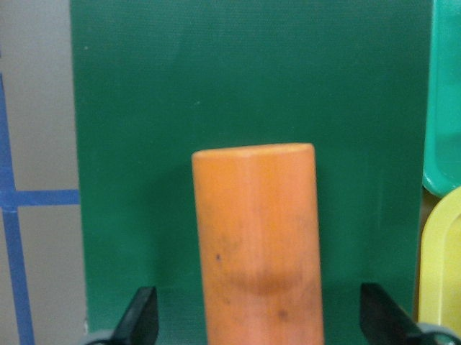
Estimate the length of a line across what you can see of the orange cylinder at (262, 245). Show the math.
Real size ≈ 4.6 cm
Edge pixels: (199, 249), (319, 243)
Size in the image = √((319 − 199)² + (249 − 243)²) = 120 px
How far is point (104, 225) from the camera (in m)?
0.14
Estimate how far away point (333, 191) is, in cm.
14.7
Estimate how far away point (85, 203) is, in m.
0.14
